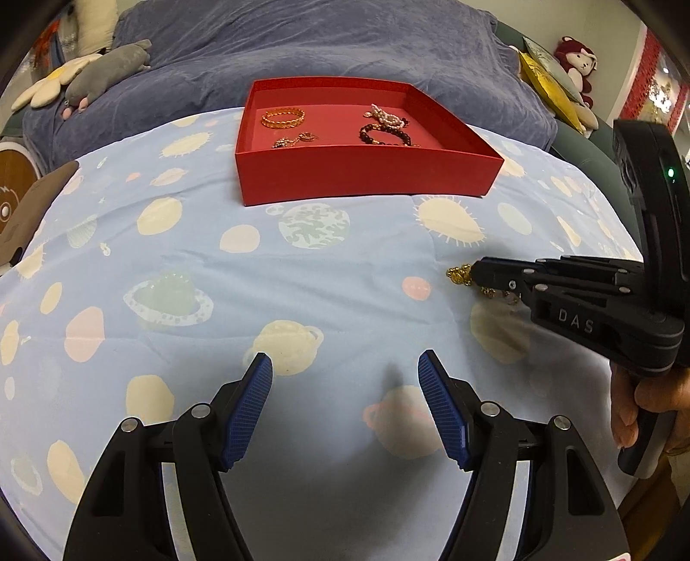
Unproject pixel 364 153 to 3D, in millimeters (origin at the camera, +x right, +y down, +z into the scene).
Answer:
(13, -101, 181)

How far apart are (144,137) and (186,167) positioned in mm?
161

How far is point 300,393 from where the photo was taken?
0.129m

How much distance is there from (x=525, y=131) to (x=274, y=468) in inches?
49.60

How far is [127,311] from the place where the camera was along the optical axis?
13.5 cm

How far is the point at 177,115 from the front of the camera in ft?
1.822

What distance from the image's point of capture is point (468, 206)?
0.236 metres

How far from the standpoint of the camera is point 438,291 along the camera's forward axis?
175 millimetres

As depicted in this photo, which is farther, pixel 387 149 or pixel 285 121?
pixel 285 121

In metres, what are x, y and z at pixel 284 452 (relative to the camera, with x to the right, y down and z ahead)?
(-0.031, 0.080, 0.112)

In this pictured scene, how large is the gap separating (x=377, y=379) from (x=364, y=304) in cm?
4.7

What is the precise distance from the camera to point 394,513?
3.88 inches

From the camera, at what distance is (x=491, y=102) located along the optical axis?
0.695m

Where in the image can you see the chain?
(459, 274)

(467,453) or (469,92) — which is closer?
(467,453)

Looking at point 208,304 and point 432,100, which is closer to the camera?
point 208,304

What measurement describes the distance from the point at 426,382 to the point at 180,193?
9.58 inches

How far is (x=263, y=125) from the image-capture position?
0.920 ft
